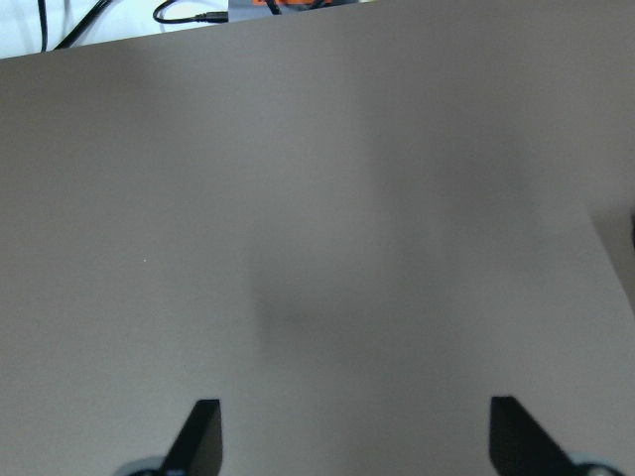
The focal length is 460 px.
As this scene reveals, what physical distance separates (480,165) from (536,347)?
0.401 feet

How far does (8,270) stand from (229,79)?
188 millimetres

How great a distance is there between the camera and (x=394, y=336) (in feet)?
0.91

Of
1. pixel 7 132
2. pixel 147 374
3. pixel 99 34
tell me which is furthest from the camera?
pixel 99 34

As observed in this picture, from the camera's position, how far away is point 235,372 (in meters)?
0.27

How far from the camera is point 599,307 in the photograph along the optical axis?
28.6 cm

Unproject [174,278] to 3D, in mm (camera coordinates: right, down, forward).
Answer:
(-88, 23, 282)

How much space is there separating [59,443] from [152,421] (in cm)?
5.1

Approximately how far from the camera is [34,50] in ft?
1.37

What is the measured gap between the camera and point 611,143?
0.32 meters

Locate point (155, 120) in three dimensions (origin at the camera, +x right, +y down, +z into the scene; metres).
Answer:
(-0.110, -0.081, 0.312)

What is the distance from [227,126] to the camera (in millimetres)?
314

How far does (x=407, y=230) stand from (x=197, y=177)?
14.0 centimetres

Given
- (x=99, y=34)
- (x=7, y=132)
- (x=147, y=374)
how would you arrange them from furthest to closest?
(x=99, y=34) > (x=7, y=132) > (x=147, y=374)

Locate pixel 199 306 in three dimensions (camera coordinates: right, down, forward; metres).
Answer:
(-0.071, 0.040, 0.278)

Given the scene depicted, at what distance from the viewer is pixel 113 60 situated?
324mm

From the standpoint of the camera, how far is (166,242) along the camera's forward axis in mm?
289

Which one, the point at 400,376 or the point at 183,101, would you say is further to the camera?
the point at 183,101

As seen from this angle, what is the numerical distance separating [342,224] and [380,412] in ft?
0.38

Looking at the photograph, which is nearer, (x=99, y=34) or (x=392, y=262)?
(x=392, y=262)

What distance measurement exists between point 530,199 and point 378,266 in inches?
4.43

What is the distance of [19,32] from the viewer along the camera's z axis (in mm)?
420

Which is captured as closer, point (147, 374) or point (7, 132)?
point (147, 374)
